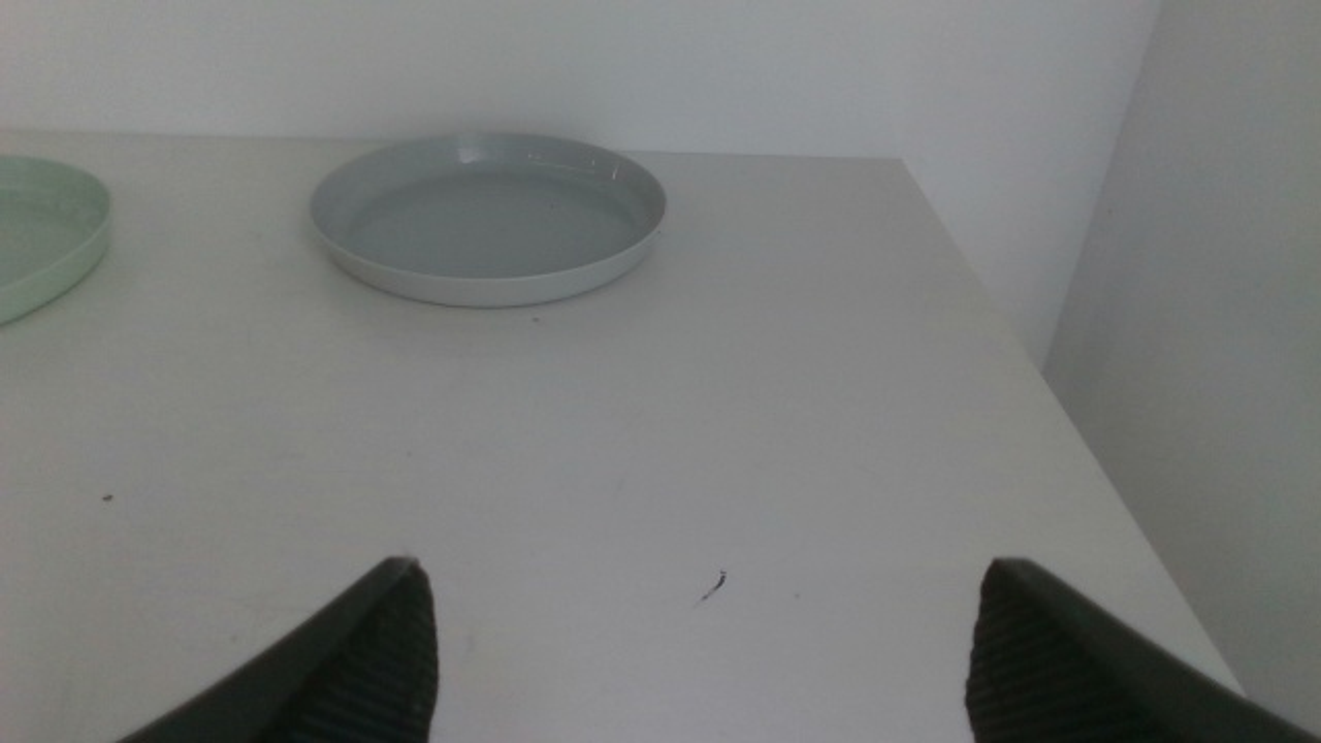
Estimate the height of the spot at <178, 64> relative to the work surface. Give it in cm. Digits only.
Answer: 4.4
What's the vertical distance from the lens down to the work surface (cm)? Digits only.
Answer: 23.5
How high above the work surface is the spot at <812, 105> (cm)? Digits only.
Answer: 3.2
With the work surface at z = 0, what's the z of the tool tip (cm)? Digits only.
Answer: 14.2
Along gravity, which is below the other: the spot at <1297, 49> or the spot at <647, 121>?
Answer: spot at <647, 121>
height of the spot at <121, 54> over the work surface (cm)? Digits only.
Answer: 4.9
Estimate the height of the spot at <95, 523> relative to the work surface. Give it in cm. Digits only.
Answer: 0.0
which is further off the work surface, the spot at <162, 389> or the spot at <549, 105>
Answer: spot at <549, 105>
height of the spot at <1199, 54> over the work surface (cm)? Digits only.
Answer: 8.8
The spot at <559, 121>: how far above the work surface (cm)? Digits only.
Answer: 1.7
